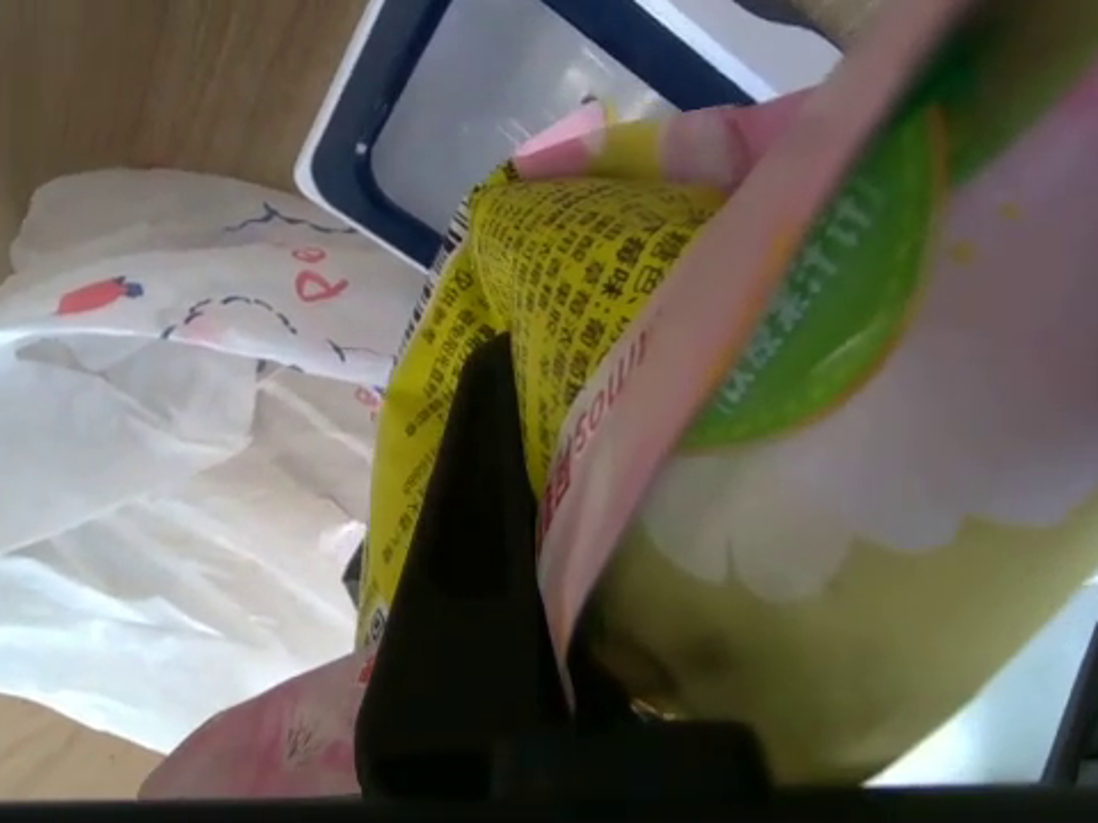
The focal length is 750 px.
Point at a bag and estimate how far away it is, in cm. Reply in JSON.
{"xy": [101, 506], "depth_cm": 34.3}
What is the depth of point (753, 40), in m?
0.15
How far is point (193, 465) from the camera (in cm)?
36.8
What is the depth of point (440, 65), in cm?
15.8
